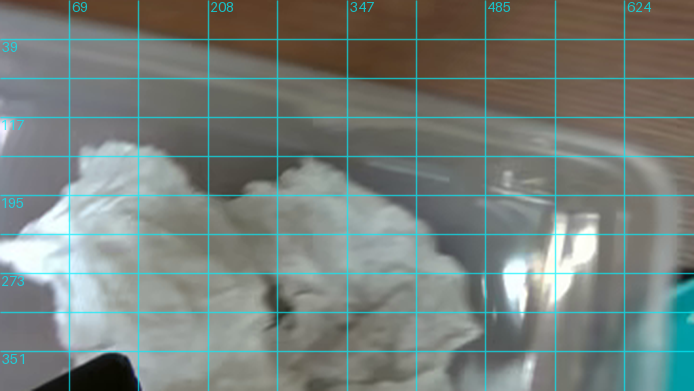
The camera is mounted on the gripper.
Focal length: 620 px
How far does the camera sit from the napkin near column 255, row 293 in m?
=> 0.235 m.
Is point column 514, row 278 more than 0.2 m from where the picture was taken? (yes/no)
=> Yes.
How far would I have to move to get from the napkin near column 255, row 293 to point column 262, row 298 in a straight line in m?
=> 0.004 m.
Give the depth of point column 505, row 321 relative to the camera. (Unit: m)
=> 0.261 m.
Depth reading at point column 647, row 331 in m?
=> 0.156 m.
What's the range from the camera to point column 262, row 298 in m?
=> 0.236 m.
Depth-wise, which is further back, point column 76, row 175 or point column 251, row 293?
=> Point column 76, row 175.
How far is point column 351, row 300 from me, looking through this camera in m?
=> 0.252 m.
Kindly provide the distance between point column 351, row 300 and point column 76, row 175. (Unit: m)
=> 0.131 m.
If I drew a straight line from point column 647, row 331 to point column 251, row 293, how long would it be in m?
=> 0.139 m.
